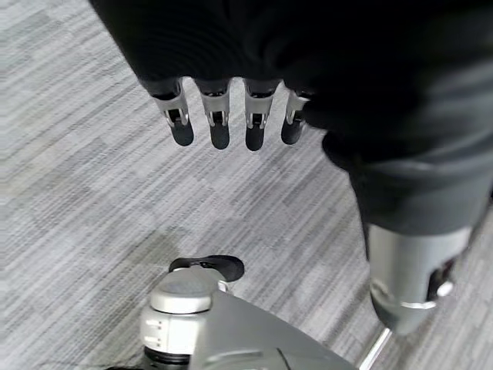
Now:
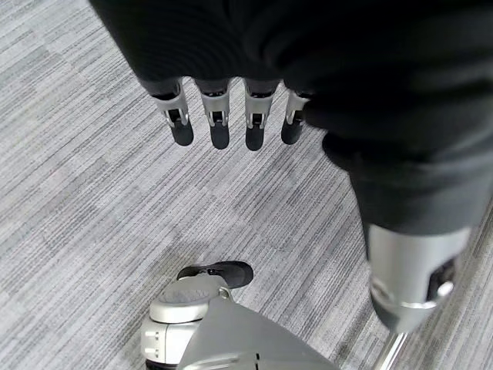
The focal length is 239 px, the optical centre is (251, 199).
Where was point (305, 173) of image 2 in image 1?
[303, 175]
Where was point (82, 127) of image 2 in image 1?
[80, 103]
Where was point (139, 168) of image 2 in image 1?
[138, 153]
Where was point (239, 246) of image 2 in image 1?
[233, 241]
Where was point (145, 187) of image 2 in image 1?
[142, 173]
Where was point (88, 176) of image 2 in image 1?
[84, 155]
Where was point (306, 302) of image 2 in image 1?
[293, 300]
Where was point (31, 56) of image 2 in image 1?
[31, 21]
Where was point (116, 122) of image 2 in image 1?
[117, 102]
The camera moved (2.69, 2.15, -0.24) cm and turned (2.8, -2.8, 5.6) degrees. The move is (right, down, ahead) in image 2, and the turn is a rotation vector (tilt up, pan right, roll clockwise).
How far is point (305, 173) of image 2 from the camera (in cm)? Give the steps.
In image 1: (303, 175)
Lens distortion: small
Without the rotation = (303, 175) rotated by (-2.8, 2.8, -5.6) degrees = (313, 181)
Shift in x = 313 - 305 = 8 px, too small to triangulate
Depth by eye ~ 70.6 cm
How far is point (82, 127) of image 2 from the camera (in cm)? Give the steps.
In image 1: (80, 103)
Lens distortion: small
Without the rotation = (80, 103) rotated by (-2.8, 2.8, -5.6) degrees = (92, 135)
Shift in x = 92 - 82 = 10 px
Pixels from centre = 92 - 251 = -159 px
Depth = (focal length * move right - pixels from centre * move ahead) / shift = (239 * 2.69 - (-159) * (-0.24)) / 10 = (642.91 - 38.16) / 10 = 604.75 / 10 = 60.5 cm
